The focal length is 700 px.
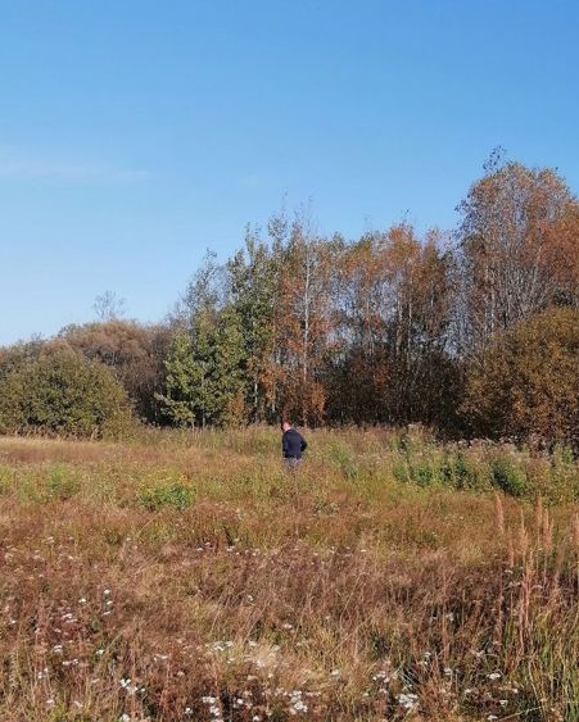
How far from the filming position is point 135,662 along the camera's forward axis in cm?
420

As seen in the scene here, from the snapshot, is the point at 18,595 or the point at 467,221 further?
the point at 467,221

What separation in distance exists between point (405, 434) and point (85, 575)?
15.8 meters

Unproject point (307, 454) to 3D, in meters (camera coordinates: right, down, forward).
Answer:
(0.42, 2.24, 16.52)

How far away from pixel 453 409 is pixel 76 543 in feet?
70.5

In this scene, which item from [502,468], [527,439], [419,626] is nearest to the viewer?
[419,626]

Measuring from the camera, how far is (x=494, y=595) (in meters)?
5.66

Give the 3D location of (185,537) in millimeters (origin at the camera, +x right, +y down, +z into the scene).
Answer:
(-1232, 2100, 8073)

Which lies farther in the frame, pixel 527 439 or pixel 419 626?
pixel 527 439

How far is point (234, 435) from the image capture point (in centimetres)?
2156

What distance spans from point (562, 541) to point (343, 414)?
2542cm

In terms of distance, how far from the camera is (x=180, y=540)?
7.99 m

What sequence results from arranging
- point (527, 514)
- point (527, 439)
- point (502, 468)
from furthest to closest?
point (527, 439), point (502, 468), point (527, 514)

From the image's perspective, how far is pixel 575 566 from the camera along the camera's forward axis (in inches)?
241

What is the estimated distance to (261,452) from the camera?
18643 mm

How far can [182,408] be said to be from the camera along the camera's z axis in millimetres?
31388

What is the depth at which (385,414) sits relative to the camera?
31.3m

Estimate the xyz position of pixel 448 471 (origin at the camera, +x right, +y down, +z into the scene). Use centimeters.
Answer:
(310, 218, 1377)

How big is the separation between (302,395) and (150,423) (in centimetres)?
771

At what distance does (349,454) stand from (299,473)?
2.66 metres

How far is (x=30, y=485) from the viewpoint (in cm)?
1122

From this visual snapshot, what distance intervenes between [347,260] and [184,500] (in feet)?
78.8
